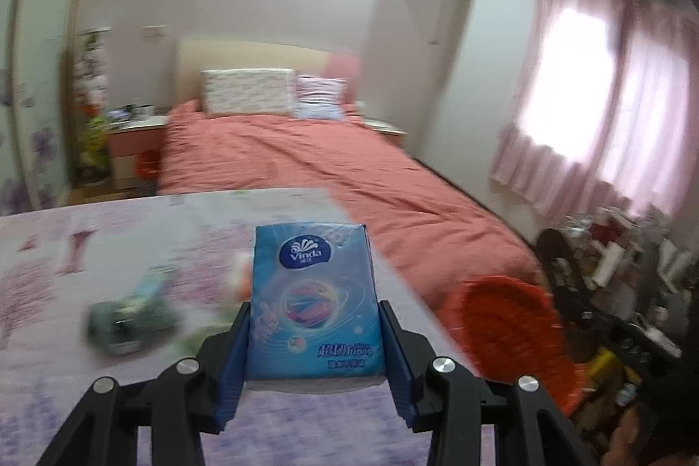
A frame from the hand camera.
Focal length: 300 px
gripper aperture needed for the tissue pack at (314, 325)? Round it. approximately 5 cm
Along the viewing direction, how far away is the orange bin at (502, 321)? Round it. approximately 46 cm
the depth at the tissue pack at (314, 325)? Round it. approximately 10 cm
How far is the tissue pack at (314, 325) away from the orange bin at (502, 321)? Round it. approximately 51 cm
